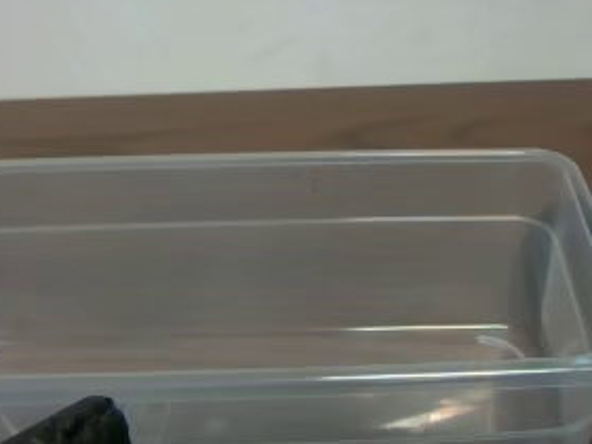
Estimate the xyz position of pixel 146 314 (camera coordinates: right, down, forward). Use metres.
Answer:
(-0.072, 0.046, 0.369)

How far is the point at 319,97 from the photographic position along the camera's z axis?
0.603m

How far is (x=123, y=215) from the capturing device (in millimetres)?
342

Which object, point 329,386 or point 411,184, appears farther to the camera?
point 411,184

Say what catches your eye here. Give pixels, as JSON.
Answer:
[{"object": "clear tub", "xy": [190, 314]}]

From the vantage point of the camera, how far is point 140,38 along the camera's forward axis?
63.7 cm

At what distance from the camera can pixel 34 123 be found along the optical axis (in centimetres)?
62.4

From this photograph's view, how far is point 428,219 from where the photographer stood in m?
0.308

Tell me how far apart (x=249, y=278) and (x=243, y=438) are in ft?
0.424

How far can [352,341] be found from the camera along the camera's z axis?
345 millimetres

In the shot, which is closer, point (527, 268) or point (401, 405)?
point (401, 405)

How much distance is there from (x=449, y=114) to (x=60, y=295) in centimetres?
31.9

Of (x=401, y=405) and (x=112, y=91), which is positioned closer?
(x=401, y=405)

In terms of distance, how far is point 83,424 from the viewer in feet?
0.308

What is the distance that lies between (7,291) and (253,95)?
0.296m

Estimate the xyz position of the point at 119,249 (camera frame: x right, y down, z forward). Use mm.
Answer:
(-81, 12, 352)

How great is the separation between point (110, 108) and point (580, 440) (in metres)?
0.520

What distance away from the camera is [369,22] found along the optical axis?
594 millimetres
